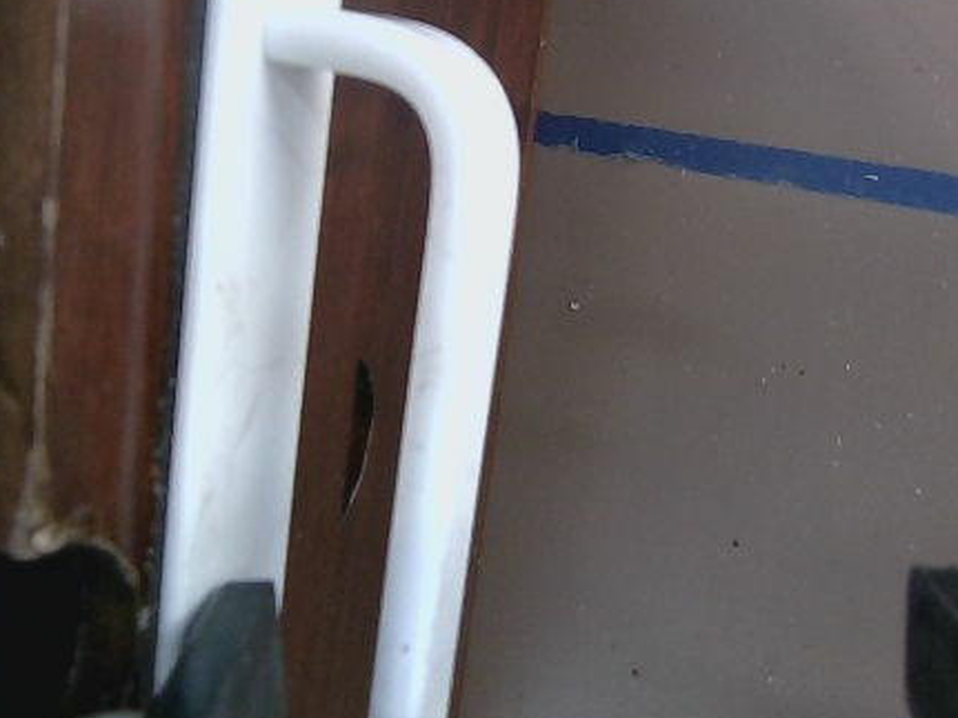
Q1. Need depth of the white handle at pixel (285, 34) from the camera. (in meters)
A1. 0.122

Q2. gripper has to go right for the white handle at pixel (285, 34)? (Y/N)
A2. N.

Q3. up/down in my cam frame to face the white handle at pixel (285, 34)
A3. up

